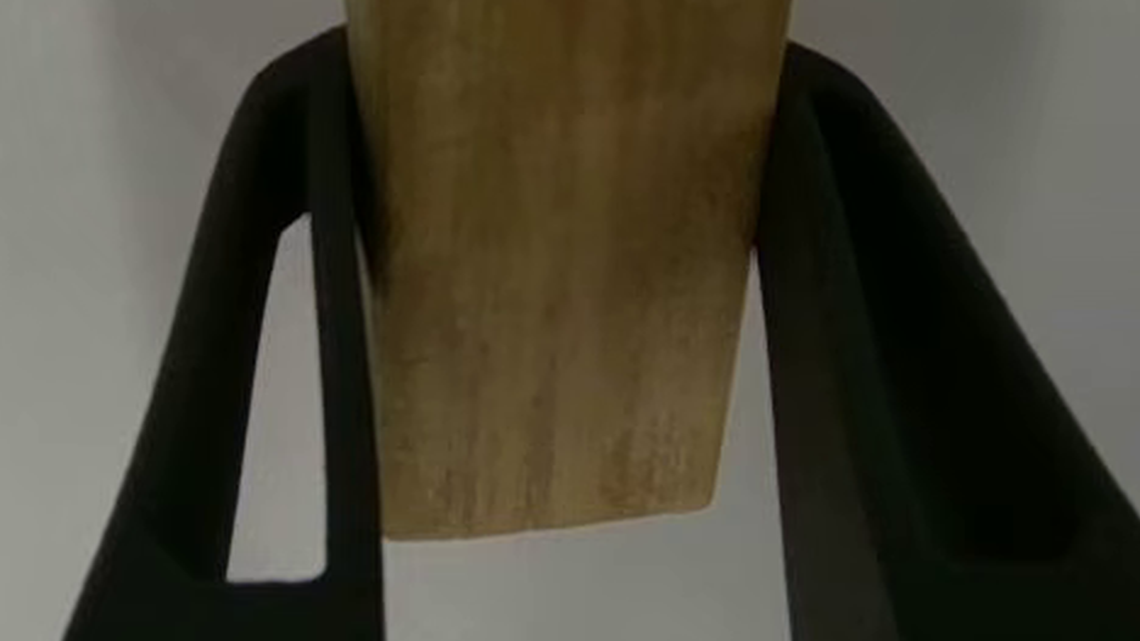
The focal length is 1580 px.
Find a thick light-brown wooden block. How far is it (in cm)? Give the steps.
Pixel: (566, 113)
Opposite edges: (365, 130), (775, 98)
Size in pixels = √((775 − 365)² + (130 − 98)²) = 411 px
True size ≈ 2.8 cm
Depth = focal length × true size ÷ size in pixels = 1580 × 2.8 ÷ 411 = 10.8 cm
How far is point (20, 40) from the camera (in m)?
0.14
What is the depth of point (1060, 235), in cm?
15.7
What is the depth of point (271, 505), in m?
0.17
